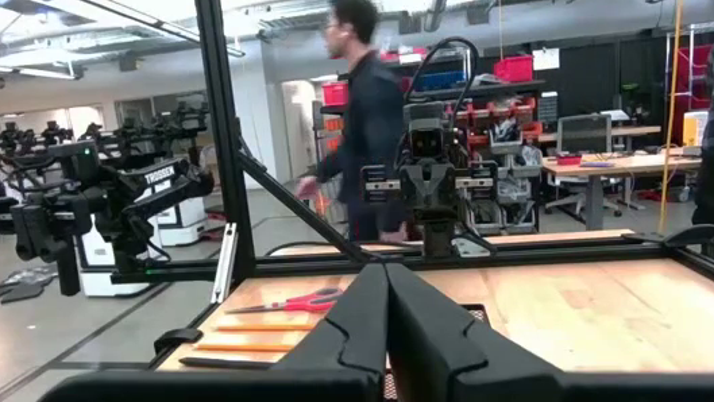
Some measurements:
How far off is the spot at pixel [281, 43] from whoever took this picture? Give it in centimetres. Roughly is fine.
511 centimetres
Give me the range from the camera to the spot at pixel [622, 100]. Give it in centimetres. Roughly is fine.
442 centimetres
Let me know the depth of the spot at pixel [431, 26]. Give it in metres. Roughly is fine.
4.81 metres
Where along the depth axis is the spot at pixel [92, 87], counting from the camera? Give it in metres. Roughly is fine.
5.00 metres
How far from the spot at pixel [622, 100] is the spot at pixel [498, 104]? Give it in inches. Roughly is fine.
106 inches
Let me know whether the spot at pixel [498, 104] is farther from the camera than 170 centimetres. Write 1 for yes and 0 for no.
1
